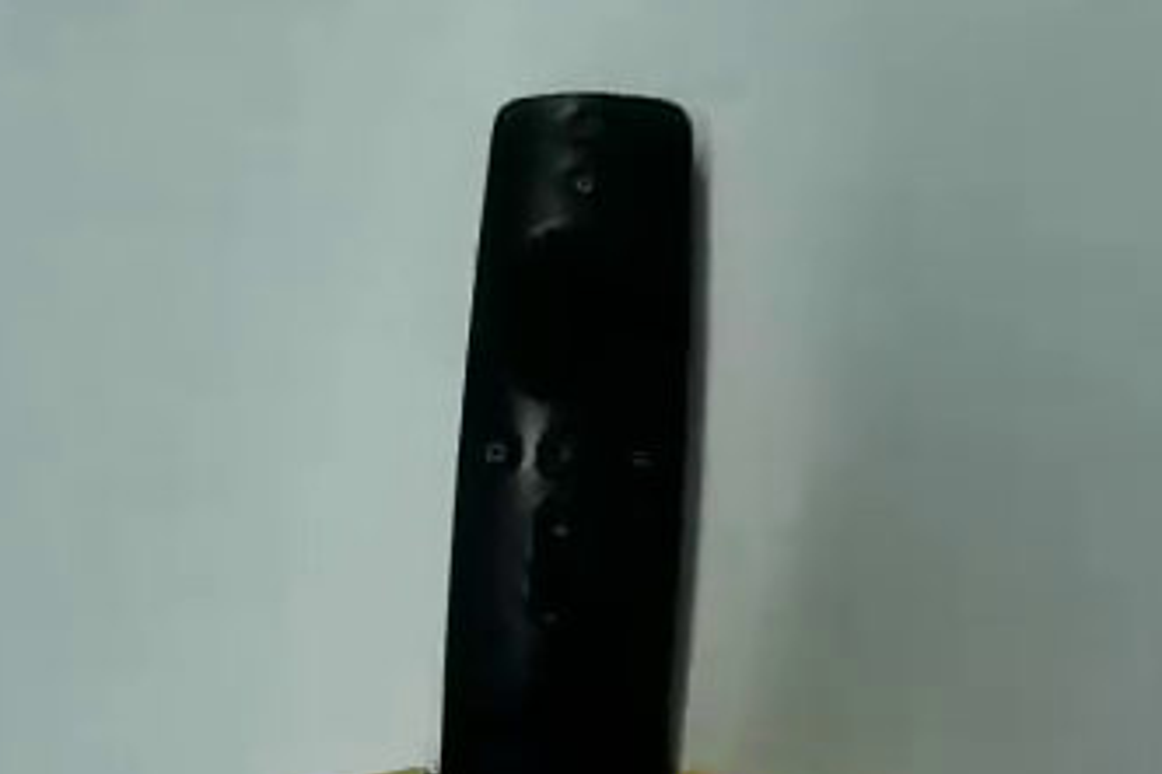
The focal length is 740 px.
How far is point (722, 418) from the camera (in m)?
0.130
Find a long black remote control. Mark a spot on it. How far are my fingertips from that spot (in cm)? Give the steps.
Where the fingertips would meet: at (545, 694), depth ≈ 12.4 cm
Long black remote control: at (558, 768), depth ≈ 10.5 cm
Forward = object depth − fingertip depth = 10.5 − 12.4 = -1.9 cm
Right of the fingertips ≈ 0.2 cm
Down from the fingertips ≈ 0.5 cm
Straight-line distance = √(forward² + right² + down²) = √((-1.9)² + 0.2² + 0.5²) = 2.0 cm
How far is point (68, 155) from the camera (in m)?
0.162
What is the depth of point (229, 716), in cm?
13.3
